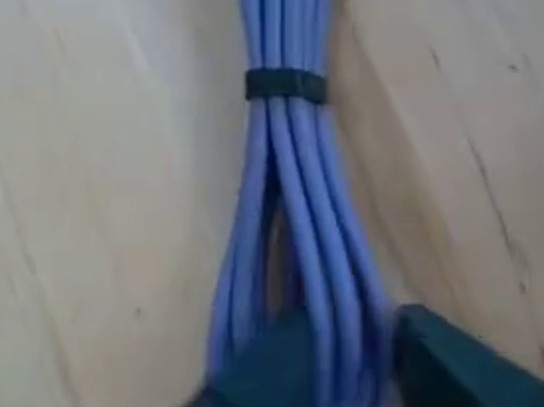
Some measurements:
Q1. Taking depth into account, what's the distance between the point at 4,188 and the point at 422,269?
(A) 47 millimetres
(B) 96 millimetres
(C) 33 millimetres
(D) 67 millimetres
A1. (B)

Q2. Estimate the distance between the camera and the point at 44,352.
(A) 78 millimetres
(B) 145 millimetres
A2. (B)

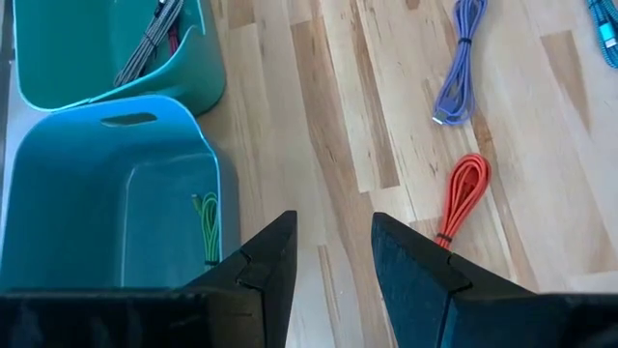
Q3. Taking depth into account, what's the distance between the point at 393,82 and the point at 96,179?
(A) 203 millimetres
(B) 364 millimetres
A3. (B)

Q4. Estimate the distance between the camera and the point at 96,179.
(A) 360 millimetres
(B) 751 millimetres
A4. (A)

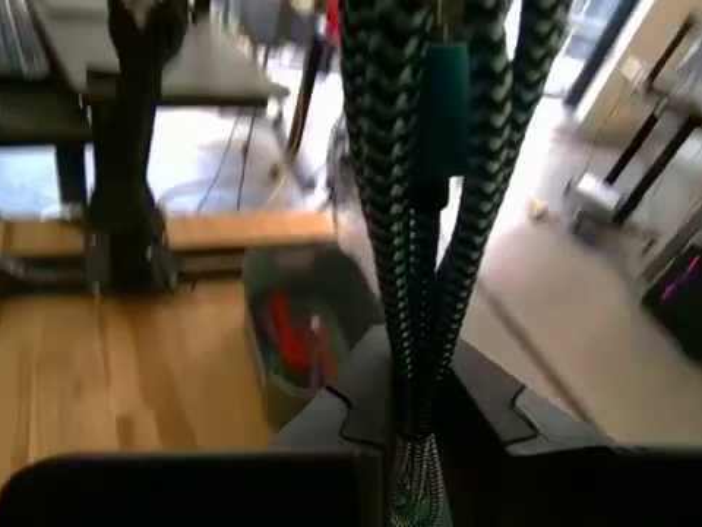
Q5. Taking depth into account, what's the distance between the point at 113,349 and the point at 280,425?
(A) 261 millimetres
(B) 72 millimetres
(C) 496 millimetres
(D) 137 millimetres
A5. (A)

Q6. Estimate the distance between the camera and the point at 315,444.
(A) 59 millimetres
(B) 237 millimetres
(C) 118 millimetres
A6. (A)

